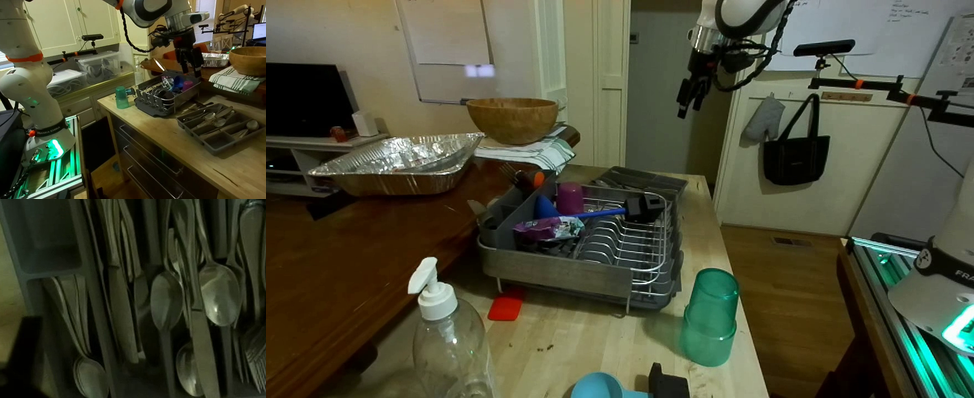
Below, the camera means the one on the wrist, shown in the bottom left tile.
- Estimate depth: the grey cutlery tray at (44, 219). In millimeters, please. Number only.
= 464
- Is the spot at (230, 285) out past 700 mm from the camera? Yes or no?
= no
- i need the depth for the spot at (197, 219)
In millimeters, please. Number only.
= 447
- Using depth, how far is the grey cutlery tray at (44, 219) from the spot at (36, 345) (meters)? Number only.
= 0.348
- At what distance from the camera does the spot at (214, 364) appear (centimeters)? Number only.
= 50.9
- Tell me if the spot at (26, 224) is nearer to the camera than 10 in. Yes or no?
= no
